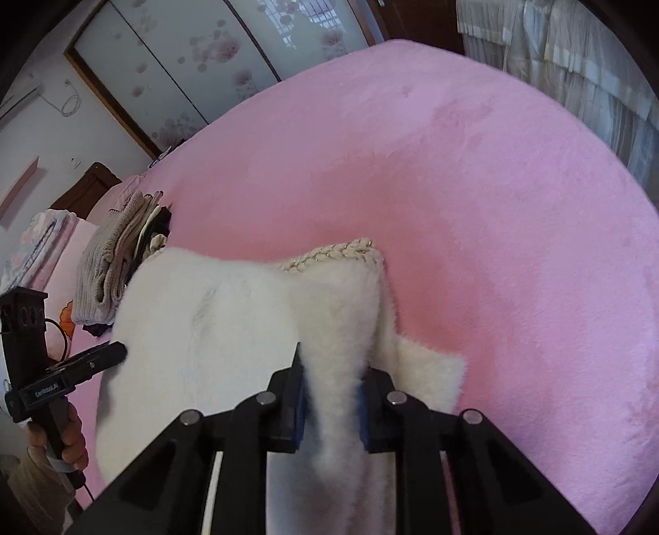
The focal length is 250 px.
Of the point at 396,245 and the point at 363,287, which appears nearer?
the point at 363,287

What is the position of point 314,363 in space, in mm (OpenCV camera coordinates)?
(-7, 38, 114)

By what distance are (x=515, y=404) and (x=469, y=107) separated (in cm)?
35.5

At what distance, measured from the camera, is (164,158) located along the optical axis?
118.5 centimetres

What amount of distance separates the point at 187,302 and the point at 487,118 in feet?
1.260

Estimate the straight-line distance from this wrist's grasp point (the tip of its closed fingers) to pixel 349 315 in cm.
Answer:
2.2

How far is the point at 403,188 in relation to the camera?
21.6 centimetres

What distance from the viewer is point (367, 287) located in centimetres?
15.3

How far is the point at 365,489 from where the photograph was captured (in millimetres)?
88

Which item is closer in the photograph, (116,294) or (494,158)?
(494,158)

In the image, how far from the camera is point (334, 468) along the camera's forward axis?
89 mm

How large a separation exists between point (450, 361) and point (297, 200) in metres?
0.230

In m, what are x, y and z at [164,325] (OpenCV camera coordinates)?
(-0.138, 0.035, 0.175)

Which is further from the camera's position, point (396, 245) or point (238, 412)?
point (396, 245)

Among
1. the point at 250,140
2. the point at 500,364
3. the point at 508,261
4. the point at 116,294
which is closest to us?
the point at 500,364

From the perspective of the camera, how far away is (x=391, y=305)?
16.1cm

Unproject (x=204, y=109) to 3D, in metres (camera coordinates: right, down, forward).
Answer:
(-1.023, -1.416, 1.498)

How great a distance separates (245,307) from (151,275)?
0.476ft

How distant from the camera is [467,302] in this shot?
14.4 cm

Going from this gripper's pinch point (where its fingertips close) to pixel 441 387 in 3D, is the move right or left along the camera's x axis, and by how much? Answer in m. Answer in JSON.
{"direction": "right", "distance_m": 0.062}

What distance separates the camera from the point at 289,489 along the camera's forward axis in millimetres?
87

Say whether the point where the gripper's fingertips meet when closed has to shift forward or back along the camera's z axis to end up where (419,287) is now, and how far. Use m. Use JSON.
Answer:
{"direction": "forward", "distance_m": 0.035}

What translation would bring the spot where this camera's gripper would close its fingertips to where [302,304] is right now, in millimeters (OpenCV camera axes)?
(-17, -24, 13)

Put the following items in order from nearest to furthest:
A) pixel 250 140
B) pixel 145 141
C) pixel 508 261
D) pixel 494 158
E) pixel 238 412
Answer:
pixel 238 412 → pixel 508 261 → pixel 494 158 → pixel 250 140 → pixel 145 141

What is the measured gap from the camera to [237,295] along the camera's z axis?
16.6 cm

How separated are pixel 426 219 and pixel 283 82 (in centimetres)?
113.5
